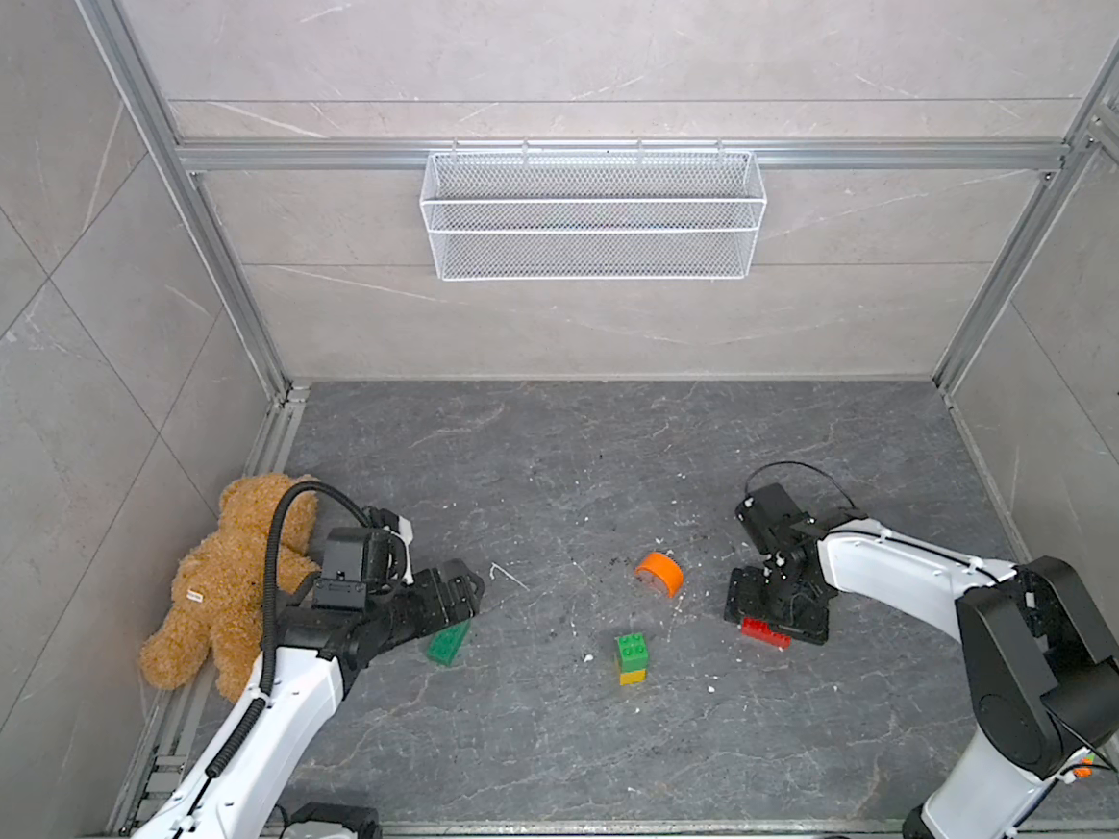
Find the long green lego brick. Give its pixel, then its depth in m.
(444, 646), 0.908 m
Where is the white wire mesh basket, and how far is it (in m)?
(484, 227), 0.955 m
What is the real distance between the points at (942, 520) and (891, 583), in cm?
53.3
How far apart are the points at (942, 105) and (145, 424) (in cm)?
111.3
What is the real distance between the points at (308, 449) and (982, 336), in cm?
113.0
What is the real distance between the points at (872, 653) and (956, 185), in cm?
66.4
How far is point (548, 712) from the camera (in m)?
0.87
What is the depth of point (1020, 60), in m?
0.86
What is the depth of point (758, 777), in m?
0.82
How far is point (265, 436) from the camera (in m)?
1.23
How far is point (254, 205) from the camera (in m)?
1.01
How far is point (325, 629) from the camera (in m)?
0.59
